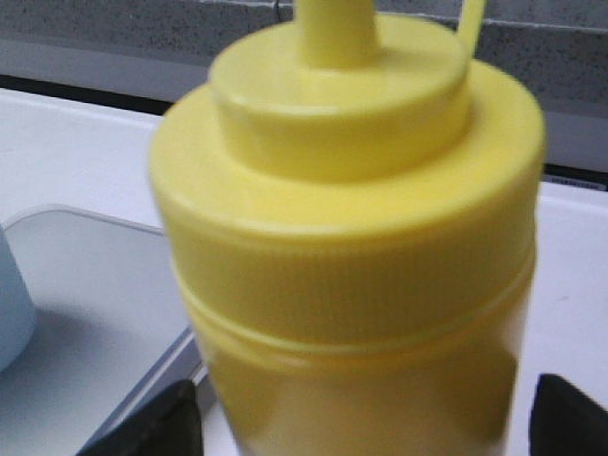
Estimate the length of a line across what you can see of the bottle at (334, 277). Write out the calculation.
True size ~ 5.6 cm
Edges: (177, 277), (530, 277)
Size in the image = 530 - 177 = 353 px
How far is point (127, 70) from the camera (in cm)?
45.3
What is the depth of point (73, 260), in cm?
27.0
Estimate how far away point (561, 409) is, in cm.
9.9
